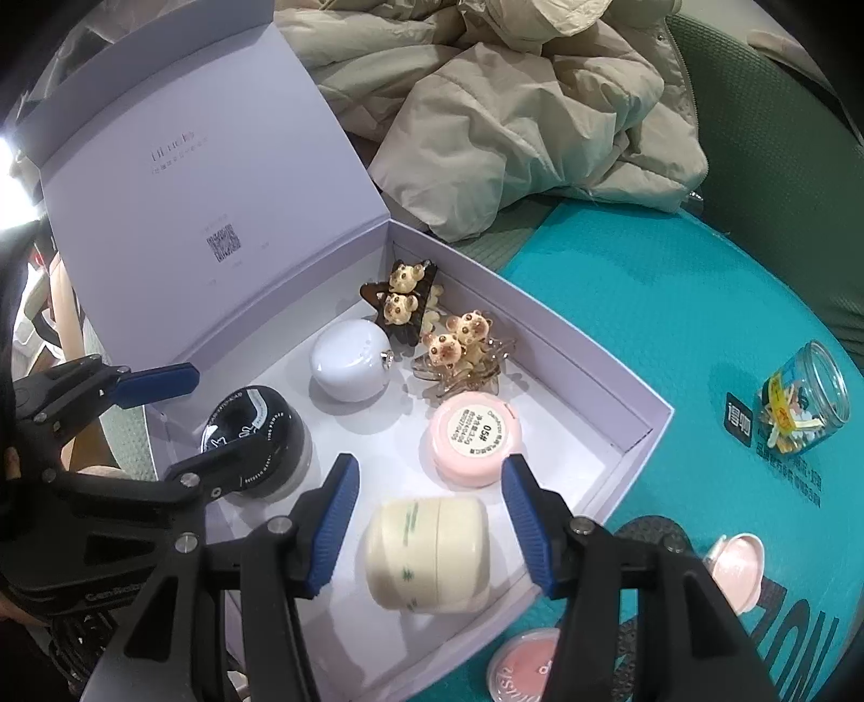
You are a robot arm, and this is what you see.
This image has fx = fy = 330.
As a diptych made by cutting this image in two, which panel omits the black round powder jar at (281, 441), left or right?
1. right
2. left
1.
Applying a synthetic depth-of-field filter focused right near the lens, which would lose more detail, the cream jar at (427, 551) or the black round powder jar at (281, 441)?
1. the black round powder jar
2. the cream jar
1.
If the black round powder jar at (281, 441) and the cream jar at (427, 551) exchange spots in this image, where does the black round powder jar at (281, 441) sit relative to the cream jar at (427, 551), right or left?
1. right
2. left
1.
